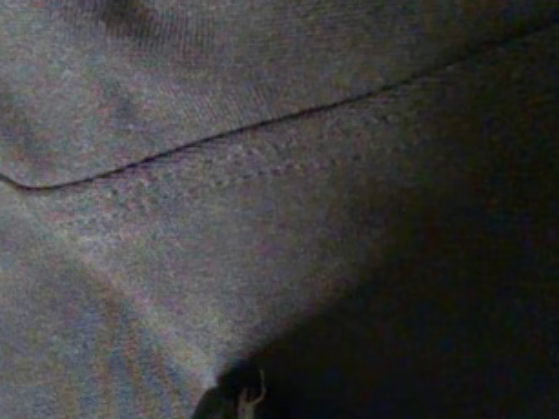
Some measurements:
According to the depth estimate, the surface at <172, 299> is 11.1 cm from the camera.
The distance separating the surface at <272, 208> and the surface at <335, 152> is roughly 1.5 cm.
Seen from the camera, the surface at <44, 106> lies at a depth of 11.2 cm.
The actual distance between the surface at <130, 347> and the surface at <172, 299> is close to 1.6 cm.
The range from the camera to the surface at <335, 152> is 10.0 cm.
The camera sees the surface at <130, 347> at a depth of 11.7 cm.
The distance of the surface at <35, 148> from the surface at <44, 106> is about 0.9 cm.
